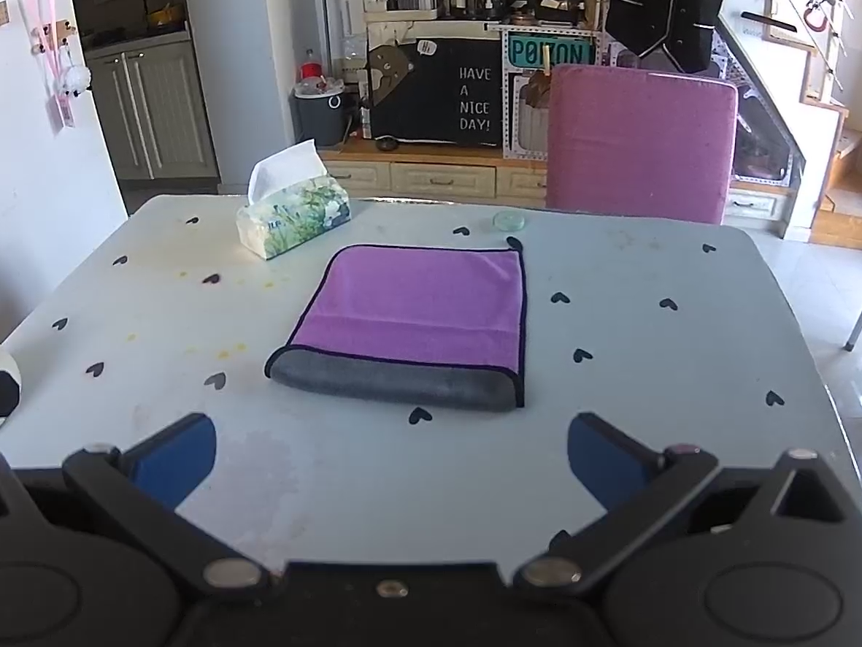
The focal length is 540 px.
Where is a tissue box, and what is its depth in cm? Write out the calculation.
Location: (305, 209)
Edges: (241, 241), (344, 190)
Apparent span = √((344 − 241)² + (241 − 190)²) = 115 px
Actual span ≈ 18.8 cm
Distance from the camera = focal length × actual span / apparent span = 540 × 18.8 / 115 = 88.3 cm
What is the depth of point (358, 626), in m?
0.049
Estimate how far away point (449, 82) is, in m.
2.215
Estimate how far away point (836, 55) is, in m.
1.572
